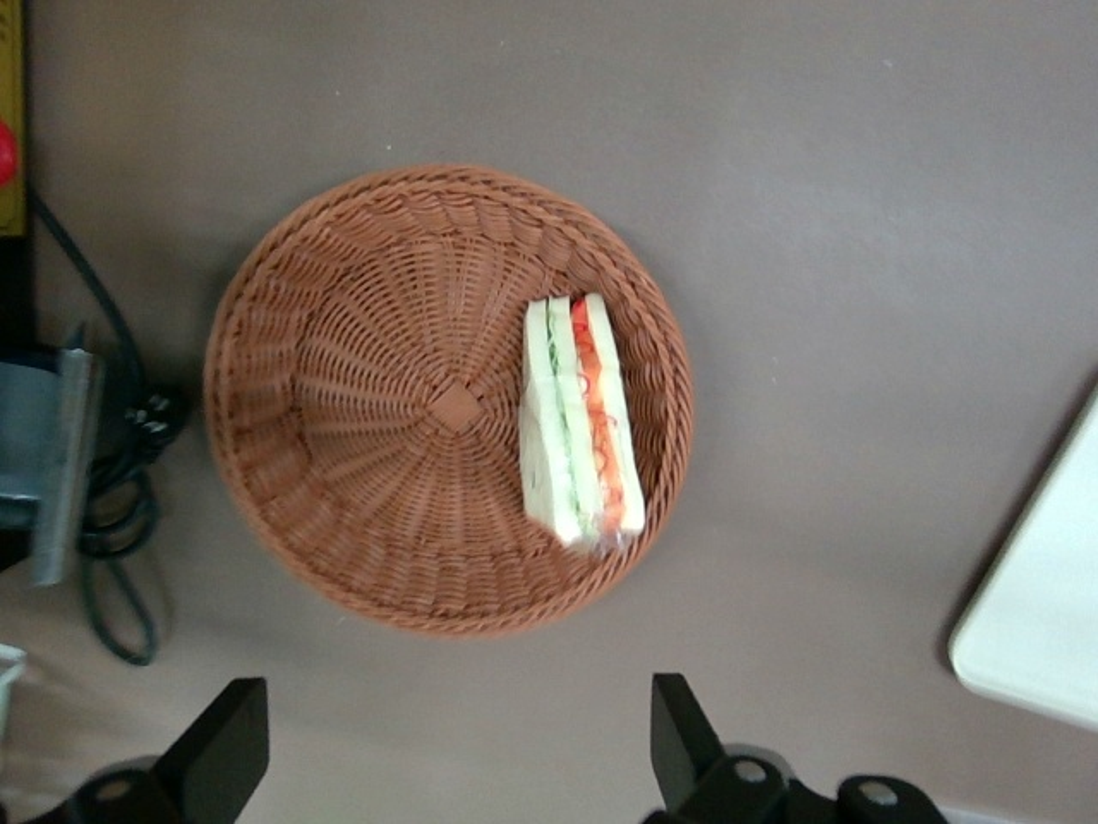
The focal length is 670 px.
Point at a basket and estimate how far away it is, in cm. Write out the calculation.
Location: (364, 359)
Opposite edges: (206, 400), (692, 400)
Apparent size = 692 − 206 = 486 px
Physical size ≈ 28.7 cm
Depth = focal length × physical size ÷ apparent size = 670 × 28.7 ÷ 486 = 39.6 cm
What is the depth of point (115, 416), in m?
0.448
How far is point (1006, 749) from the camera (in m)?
0.514
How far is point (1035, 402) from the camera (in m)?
0.439
